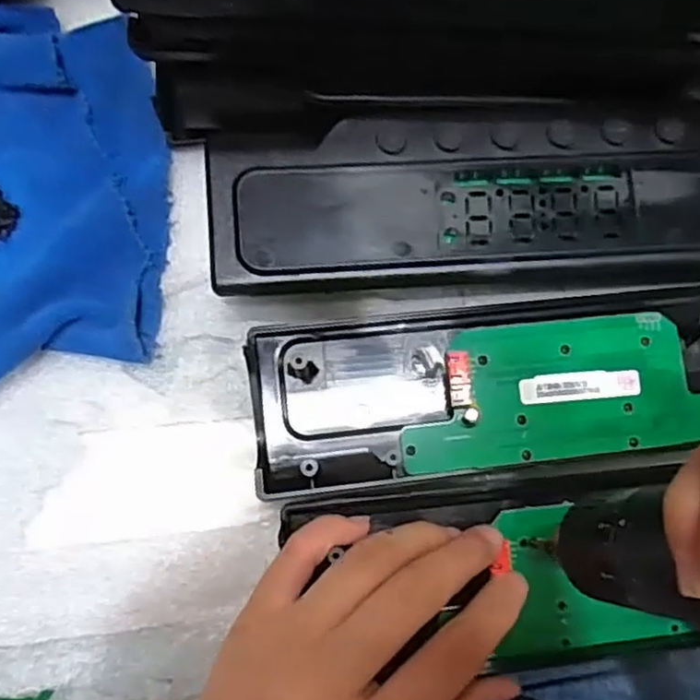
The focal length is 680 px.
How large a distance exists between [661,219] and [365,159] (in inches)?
4.51

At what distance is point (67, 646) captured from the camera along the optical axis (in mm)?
256

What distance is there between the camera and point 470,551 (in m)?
0.223

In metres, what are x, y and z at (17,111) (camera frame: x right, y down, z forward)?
(-0.127, -0.091, 0.294)

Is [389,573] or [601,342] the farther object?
[601,342]

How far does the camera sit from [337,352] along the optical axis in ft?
0.893

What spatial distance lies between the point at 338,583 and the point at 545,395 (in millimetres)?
110

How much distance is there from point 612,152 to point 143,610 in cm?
24.8

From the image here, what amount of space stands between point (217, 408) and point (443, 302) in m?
0.100

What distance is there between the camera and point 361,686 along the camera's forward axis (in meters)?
0.194

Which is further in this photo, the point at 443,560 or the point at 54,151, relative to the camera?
the point at 54,151

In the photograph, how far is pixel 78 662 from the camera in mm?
255

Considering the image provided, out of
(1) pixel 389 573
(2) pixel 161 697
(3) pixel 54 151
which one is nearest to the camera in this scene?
(1) pixel 389 573

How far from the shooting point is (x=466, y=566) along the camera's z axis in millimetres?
218

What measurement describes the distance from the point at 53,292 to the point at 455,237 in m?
0.151

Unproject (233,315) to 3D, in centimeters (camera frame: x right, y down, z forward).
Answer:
(-4.4, -1.2, 28.0)

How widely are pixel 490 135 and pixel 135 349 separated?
0.519 ft

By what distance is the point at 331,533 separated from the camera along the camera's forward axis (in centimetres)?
23.9

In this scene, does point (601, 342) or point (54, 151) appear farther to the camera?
point (54, 151)

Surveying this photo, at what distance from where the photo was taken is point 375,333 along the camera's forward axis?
0.275 meters

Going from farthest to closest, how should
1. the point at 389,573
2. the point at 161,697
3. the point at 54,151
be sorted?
the point at 54,151 → the point at 161,697 → the point at 389,573

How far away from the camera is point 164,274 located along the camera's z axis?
0.283m

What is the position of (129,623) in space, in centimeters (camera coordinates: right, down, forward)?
(-8.0, 10.3, 25.2)
